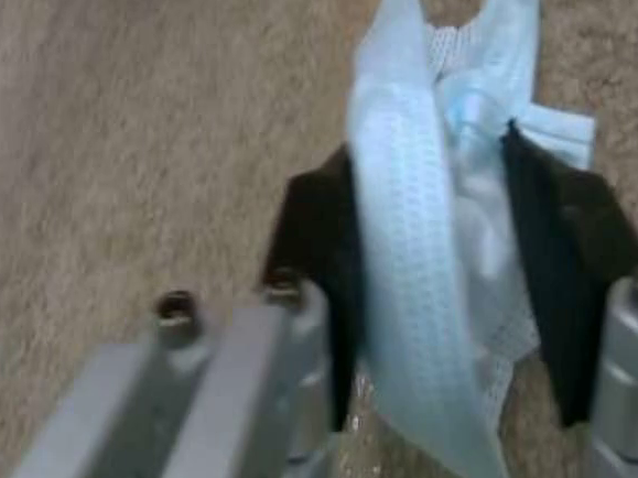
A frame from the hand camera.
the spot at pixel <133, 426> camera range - 7.3cm
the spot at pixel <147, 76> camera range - 26.3cm
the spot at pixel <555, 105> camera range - 12.9cm
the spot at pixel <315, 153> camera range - 17.8cm
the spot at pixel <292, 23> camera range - 20.6cm
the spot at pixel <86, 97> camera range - 29.5cm
